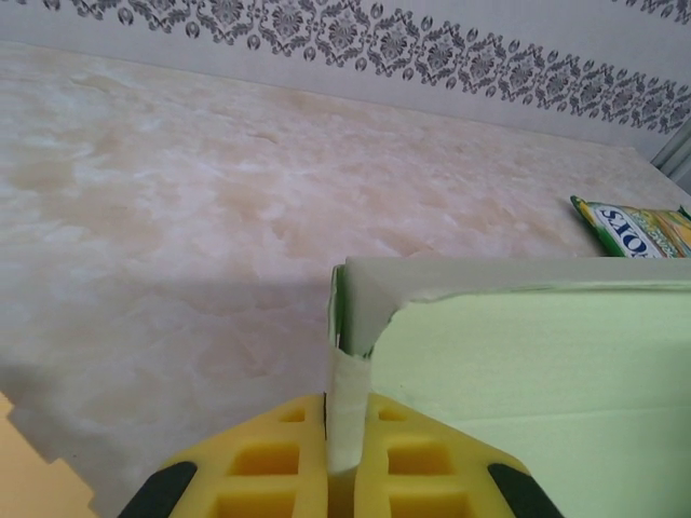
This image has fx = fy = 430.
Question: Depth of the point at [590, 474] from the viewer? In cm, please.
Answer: It's roughly 12 centimetres from the lens.

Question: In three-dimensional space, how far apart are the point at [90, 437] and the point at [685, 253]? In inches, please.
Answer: Looks like 19 inches.

